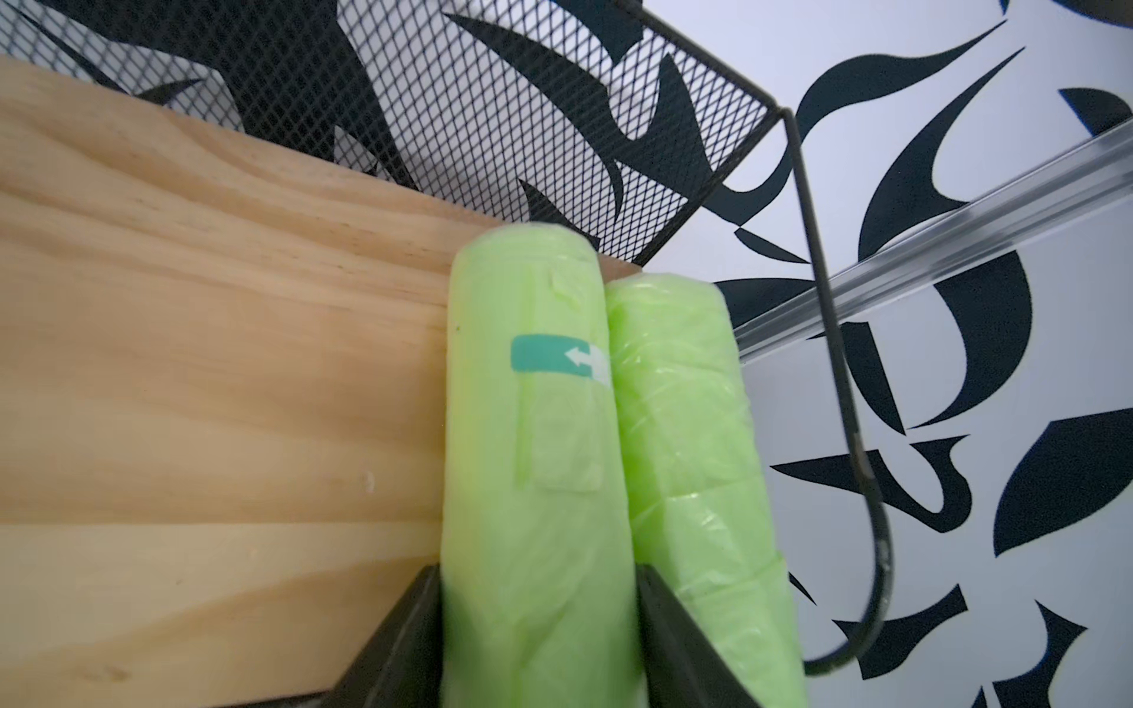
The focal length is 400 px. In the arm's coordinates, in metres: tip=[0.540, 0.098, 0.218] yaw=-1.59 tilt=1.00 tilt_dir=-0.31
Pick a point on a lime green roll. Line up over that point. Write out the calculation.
Lime green roll: at (533, 459)
Where the gripper would land: (548, 583)
Error right in the image: about -0.012 m
Error up in the image: about 0.022 m
Image right, in the arm's axes = (cos(yaw), sin(yaw)) = (cos(-1.59), sin(-1.59)) = (-0.019, -1.000)
Image up, in the arm's axes = (-sin(yaw), cos(yaw)) = (1.000, -0.019)
Move = error right * image right + error up * image up = -0.012 * (-0.019, -1.000) + 0.022 * (1.000, -0.019) = (0.022, 0.012) m
Target = tip + move = (0.540, 0.098) + (0.022, 0.012) = (0.562, 0.110) m
Distance to move = sqrt(0.022^2 + 0.012^2) = 0.025 m
Lined up already (within 0.02 m)? 0.025 >= 0.02, so no
